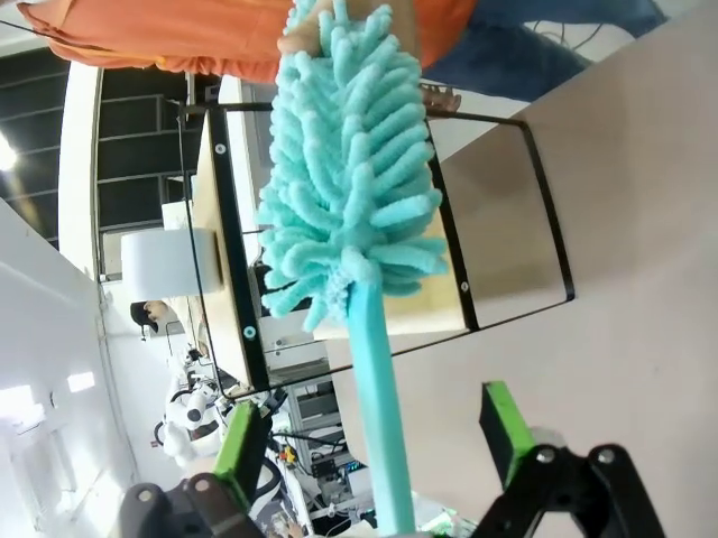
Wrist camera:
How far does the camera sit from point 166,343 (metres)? Point 166,343 sits 5.58 meters from the camera.
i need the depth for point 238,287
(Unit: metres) The depth at point 238,287 is 0.25 meters.
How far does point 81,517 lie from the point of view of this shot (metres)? The z-distance from the camera to point 81,517 is 2.40 meters.
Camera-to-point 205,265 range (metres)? Looking through the camera, point 205,265 is about 0.27 meters away.
